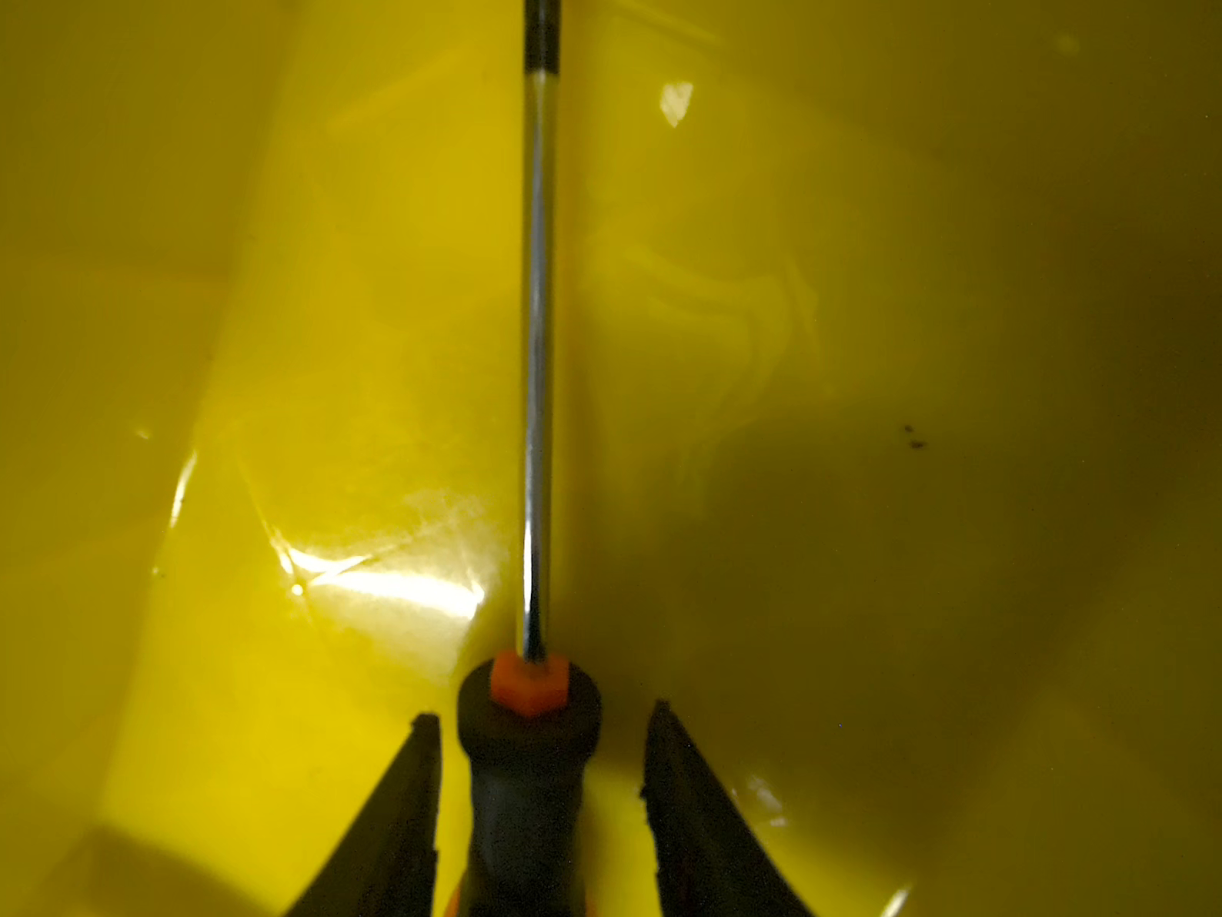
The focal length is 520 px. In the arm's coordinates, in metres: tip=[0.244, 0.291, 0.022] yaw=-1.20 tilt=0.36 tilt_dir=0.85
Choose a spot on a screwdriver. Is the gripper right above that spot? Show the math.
Screwdriver: pixel (529, 701)
Going straight down, the gripper lands at: (545, 746)
Error right in the image ≈ -0.001 m
Error up in the image ≈ 0.013 m
Image right, in the arm's axes = (cos(yaw), sin(yaw)) = (cos(-1.20), sin(-1.20)) = (0.362, -0.932)
Image up, in the arm's axes = (-sin(yaw), cos(yaw)) = (0.932, 0.362)
Move = error right × image right + error up × image up = -0.001 × (0.362, -0.932) + 0.013 × (0.932, 0.362) = (0.012, 0.006) m
New position = tip + move = (0.244, 0.291) + (0.012, 0.006) = (0.256, 0.297) m
Distance to move = √(0.012² + 0.006²) = 0.013 m
Lined up (within 0.02 m)? 0.013 < 0.02, so yes
